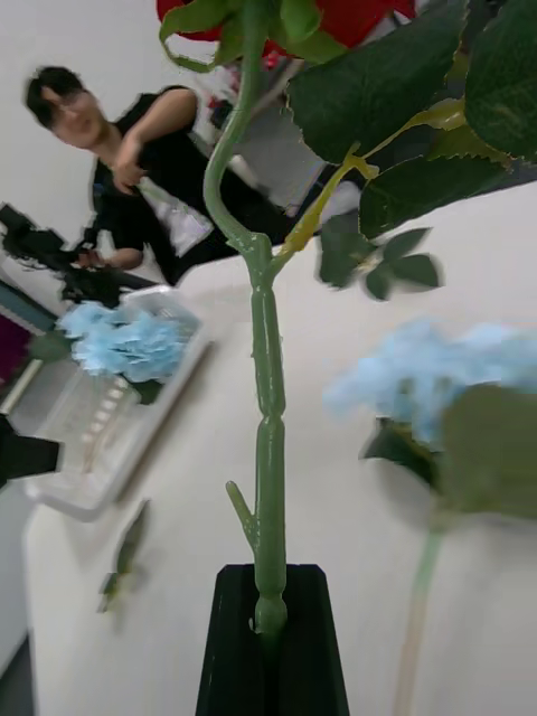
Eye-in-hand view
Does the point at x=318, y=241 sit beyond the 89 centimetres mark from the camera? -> No
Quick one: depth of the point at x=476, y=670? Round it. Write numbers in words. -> Twenty-three centimetres
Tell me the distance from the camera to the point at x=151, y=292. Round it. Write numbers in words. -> Seventy-four centimetres
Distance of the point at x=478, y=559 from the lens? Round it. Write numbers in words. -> Twenty-six centimetres
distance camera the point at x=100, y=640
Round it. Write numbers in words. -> Fifty-one centimetres
